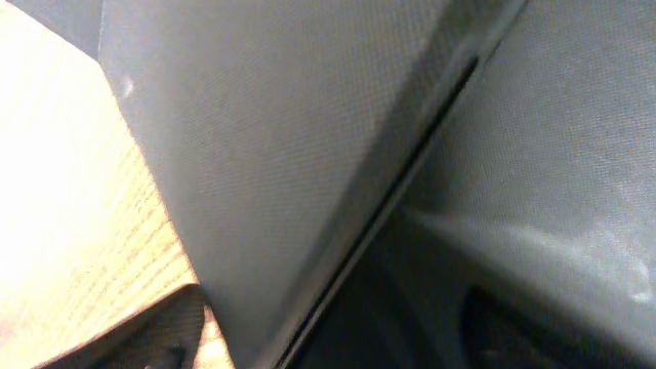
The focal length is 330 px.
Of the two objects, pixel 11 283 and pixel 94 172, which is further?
pixel 11 283

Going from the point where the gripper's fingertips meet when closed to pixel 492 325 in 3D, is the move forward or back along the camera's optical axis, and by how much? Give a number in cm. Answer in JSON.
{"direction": "back", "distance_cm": 1.9}

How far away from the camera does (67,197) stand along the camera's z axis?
0.739ft

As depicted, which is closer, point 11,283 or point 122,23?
point 122,23

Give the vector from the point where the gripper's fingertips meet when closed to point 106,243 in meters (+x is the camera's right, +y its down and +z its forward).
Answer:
(-0.151, 0.006, 0.128)

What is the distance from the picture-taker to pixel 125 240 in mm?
214

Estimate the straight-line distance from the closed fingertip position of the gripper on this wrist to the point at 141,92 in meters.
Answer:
0.148

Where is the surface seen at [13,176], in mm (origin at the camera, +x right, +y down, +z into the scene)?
(-234, -6, 244)

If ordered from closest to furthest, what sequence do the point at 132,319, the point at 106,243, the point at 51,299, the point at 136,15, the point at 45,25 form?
the point at 132,319, the point at 136,15, the point at 45,25, the point at 106,243, the point at 51,299

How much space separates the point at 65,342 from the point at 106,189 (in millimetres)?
188

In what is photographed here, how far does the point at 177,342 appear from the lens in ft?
0.263

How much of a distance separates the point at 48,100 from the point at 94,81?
4.8 cm

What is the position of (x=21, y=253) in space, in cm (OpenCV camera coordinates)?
(-25.8, 5.7, 27.5)

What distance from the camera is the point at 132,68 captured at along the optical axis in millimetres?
168

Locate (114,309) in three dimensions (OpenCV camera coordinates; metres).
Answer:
(-0.161, 0.092, 0.244)

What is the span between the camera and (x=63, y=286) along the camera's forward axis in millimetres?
263

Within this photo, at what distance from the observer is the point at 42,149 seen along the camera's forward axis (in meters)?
0.220

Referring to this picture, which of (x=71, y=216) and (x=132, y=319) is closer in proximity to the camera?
(x=132, y=319)

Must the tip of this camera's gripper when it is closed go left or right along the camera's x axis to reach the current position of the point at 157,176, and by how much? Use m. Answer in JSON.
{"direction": "left", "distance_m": 0.096}

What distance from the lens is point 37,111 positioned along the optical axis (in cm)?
21.0

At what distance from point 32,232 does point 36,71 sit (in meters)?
0.133

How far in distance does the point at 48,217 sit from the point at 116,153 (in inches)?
4.13

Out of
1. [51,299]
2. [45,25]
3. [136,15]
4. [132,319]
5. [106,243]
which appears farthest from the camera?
[51,299]

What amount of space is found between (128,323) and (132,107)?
14.4 cm

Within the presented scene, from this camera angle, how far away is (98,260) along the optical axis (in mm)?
233

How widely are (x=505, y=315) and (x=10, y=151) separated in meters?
0.317

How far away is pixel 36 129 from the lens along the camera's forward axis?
0.216 m
